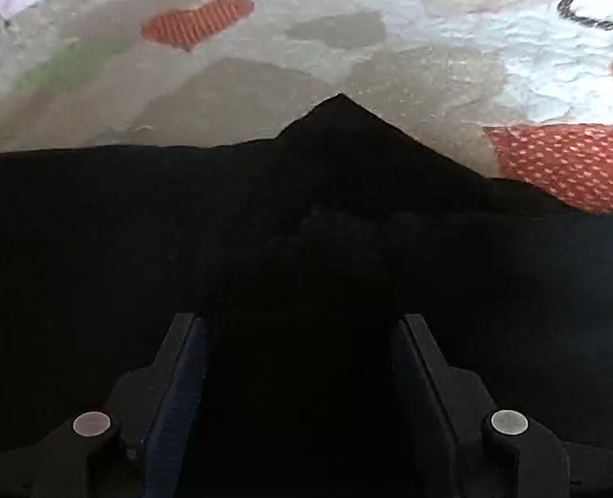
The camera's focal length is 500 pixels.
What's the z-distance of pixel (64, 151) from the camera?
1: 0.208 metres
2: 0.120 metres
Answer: 1: 0.208 metres
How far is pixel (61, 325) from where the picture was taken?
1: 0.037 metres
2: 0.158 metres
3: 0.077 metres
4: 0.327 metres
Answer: 2: 0.158 metres
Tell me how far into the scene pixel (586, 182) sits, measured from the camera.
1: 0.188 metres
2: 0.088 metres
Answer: 1: 0.188 metres
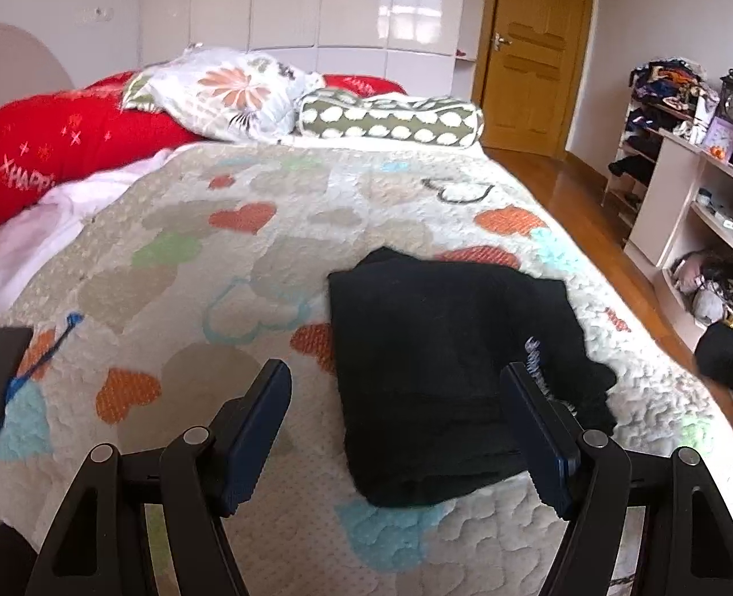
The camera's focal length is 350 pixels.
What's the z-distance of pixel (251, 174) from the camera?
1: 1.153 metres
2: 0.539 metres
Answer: 2: 0.539 metres
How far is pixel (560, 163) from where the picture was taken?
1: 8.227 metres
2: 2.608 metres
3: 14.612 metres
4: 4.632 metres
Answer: 2: 2.608 metres
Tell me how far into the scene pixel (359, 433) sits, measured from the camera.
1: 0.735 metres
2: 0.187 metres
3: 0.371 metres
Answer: 2: 0.187 metres
